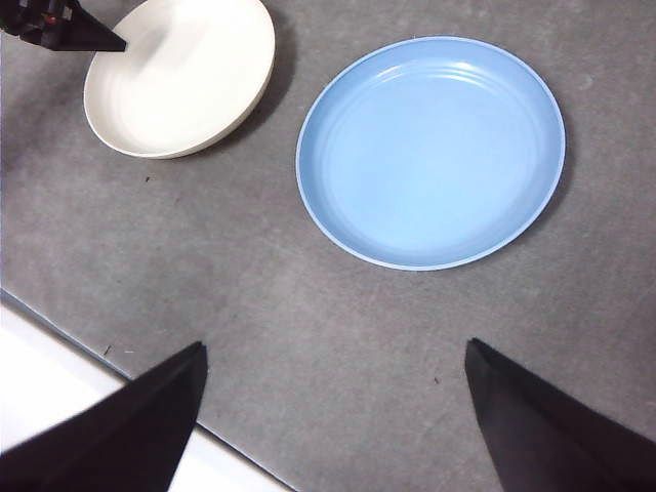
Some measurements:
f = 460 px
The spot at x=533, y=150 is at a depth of 34.6 centimeters.
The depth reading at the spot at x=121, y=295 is 40.0 centimeters.
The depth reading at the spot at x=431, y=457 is 30.2 centimeters.
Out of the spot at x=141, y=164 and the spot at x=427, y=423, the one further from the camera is the spot at x=141, y=164.
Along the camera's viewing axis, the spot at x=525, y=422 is 9.1 centimeters out.
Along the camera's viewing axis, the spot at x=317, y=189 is 37.5 centimeters out.
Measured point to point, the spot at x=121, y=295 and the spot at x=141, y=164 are 12.9 centimeters apart.
